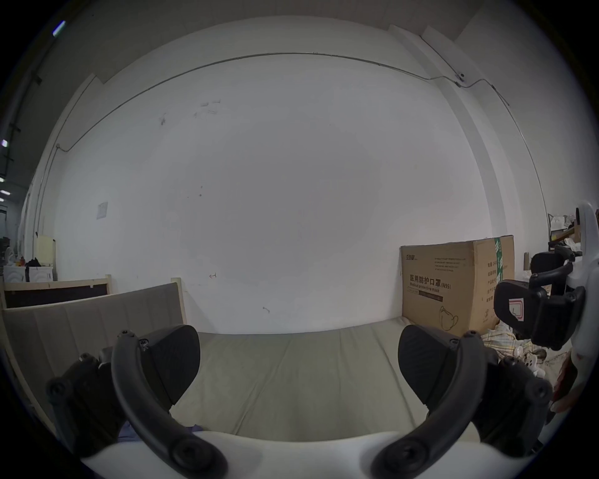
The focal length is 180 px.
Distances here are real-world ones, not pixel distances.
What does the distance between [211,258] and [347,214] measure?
3.000 feet

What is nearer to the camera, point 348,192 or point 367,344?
point 367,344

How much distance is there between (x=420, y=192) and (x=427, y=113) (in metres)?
1.006

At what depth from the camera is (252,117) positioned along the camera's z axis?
1128 millimetres

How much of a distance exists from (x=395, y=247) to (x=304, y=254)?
61.8 cm

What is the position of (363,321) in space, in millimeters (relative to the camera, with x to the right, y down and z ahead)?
(418, 529, 1040)

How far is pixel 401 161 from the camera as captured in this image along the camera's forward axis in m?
1.132

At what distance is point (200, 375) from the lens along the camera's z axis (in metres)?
0.523

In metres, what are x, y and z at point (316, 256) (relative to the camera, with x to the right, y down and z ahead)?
(0.102, 0.099, 1.062)

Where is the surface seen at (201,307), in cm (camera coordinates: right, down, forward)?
(-65.7, 44.6, 101.1)

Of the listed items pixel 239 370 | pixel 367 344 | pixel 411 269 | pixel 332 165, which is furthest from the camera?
pixel 332 165

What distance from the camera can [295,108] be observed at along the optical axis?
1143mm

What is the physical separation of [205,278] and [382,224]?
1207mm

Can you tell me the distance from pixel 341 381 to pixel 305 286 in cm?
60.1

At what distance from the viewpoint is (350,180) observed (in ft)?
3.631

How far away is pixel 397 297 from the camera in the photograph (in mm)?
1061

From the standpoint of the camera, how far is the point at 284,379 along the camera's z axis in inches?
21.69

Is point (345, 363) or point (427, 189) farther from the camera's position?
point (427, 189)

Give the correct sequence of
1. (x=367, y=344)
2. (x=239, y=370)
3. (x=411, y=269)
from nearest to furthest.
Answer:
(x=239, y=370), (x=367, y=344), (x=411, y=269)

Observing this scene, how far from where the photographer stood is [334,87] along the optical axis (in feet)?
3.841

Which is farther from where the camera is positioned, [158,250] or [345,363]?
[158,250]

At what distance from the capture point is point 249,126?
1.120m

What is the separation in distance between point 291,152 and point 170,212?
0.966m
